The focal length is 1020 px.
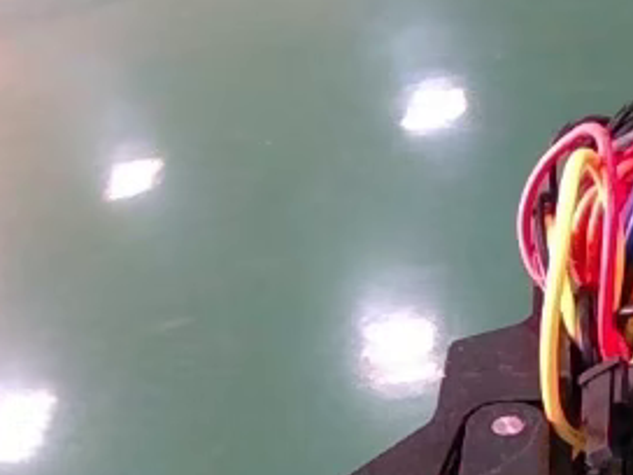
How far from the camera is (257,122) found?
2.107 meters

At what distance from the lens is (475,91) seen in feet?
6.217

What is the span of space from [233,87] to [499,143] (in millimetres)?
689

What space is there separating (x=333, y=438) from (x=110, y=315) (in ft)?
1.825

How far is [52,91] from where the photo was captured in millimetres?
2515

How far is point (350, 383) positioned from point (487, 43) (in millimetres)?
829

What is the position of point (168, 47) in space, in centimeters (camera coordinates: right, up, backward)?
(-31.6, 42.8, -247.2)

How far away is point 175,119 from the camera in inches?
87.70

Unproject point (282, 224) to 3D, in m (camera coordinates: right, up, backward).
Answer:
(-0.050, 0.021, -1.831)

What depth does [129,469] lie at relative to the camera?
1.558 metres

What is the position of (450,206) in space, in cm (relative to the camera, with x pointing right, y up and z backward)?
(22.4, 5.3, -169.7)

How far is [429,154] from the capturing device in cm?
181.7

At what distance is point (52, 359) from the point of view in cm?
181.4

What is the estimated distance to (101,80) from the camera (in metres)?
2.473

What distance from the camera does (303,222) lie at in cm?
181.5

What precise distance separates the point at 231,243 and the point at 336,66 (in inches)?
19.89

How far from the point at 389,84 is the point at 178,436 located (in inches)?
32.31
